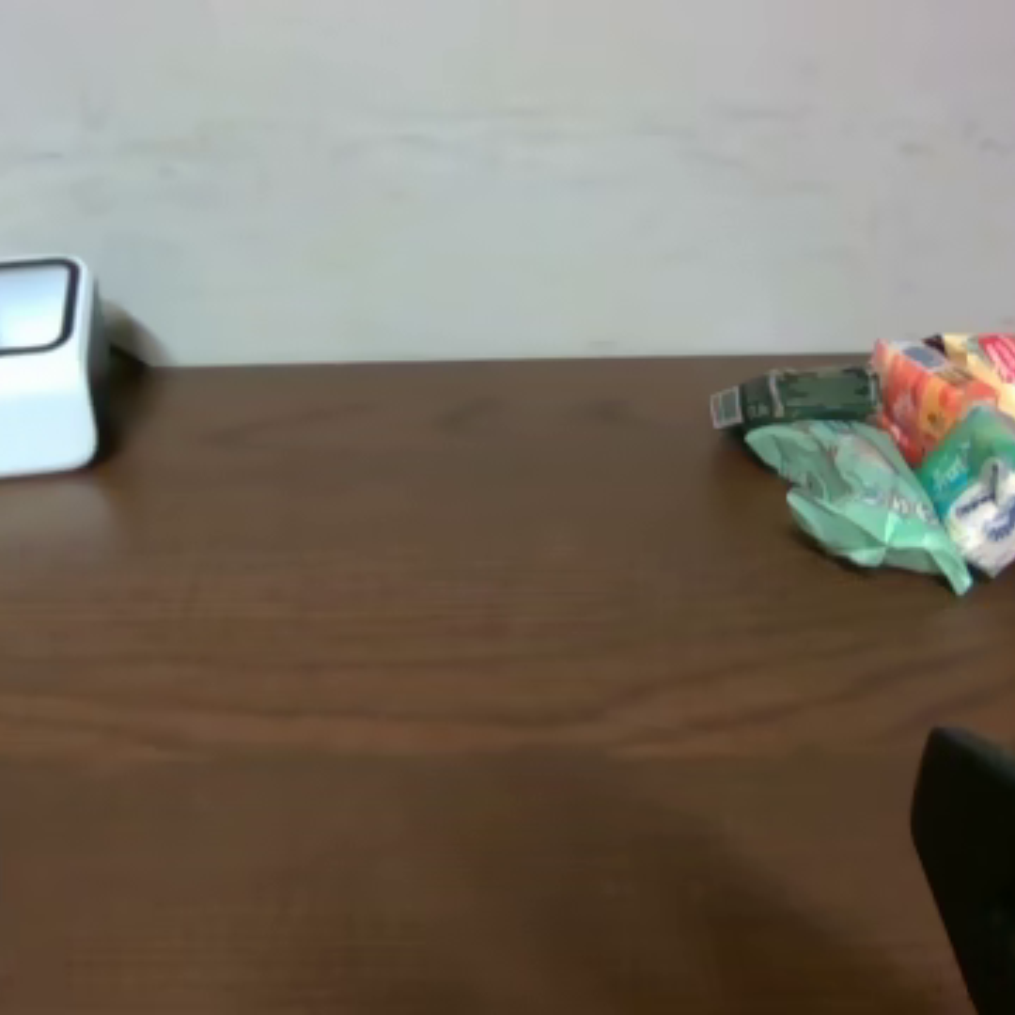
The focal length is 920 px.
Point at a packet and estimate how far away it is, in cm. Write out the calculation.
Location: (830, 393)
Endpoints: (711, 405), (876, 389)
Apparent span = sqrt((876 - 711)**2 + (405 - 389)**2) = 166 px
True span ~ 8.3 cm
Depth = focal length * true span / apparent span = 920 * 8.3 / 166 = 46.0 cm
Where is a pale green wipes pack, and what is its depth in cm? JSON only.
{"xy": [861, 506], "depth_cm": 39.2}
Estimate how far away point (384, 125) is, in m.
0.534
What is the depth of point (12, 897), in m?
0.276
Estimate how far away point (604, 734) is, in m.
0.328
